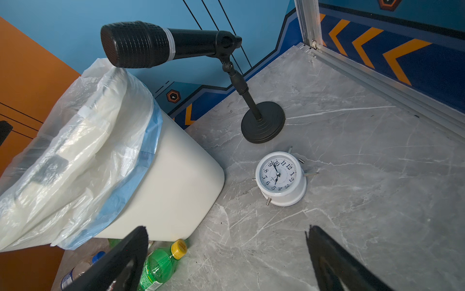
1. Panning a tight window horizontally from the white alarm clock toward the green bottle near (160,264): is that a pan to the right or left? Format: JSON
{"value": "left"}
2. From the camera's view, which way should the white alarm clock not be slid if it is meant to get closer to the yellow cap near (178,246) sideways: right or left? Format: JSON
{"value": "right"}
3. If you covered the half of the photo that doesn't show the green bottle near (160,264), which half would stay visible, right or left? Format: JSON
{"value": "left"}
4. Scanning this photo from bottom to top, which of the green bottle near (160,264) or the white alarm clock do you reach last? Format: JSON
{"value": "the white alarm clock"}
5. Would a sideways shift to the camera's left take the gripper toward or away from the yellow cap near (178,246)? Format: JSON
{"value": "toward"}
